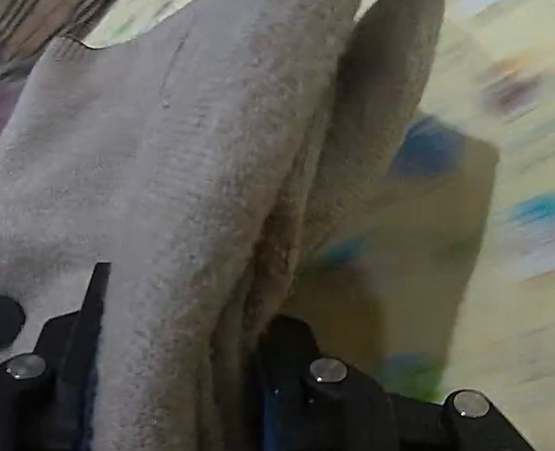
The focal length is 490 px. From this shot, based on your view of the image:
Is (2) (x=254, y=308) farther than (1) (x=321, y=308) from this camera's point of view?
No

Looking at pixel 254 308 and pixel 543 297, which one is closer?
pixel 254 308

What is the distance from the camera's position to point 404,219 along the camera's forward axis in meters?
0.19

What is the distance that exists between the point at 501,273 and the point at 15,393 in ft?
0.49

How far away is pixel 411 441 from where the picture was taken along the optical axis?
0.257 feet

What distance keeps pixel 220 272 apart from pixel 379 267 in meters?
0.12

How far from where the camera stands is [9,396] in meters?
0.07

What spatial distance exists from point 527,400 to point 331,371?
0.09 m

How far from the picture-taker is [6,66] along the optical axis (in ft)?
2.03

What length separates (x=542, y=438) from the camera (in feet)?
0.39

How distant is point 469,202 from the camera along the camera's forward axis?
176 mm

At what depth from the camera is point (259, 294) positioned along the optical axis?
0.318ft

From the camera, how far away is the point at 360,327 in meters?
0.19

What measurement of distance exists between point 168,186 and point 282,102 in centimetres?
2.7

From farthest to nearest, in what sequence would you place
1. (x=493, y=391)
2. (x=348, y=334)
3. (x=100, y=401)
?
(x=348, y=334), (x=493, y=391), (x=100, y=401)

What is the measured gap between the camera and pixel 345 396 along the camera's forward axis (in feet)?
0.27

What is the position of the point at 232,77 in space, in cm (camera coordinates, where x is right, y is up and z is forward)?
(-0.8, 2.9, 9.3)

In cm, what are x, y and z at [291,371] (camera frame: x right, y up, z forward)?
(0.3, -2.8, 9.0)

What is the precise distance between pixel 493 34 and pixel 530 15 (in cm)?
2.0

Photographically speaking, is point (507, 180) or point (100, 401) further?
point (507, 180)

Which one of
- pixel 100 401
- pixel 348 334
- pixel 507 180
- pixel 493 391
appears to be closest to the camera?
pixel 100 401

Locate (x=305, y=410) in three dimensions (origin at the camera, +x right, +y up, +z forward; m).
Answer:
(0.006, -0.032, 0.081)

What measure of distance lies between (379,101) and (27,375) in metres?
0.10
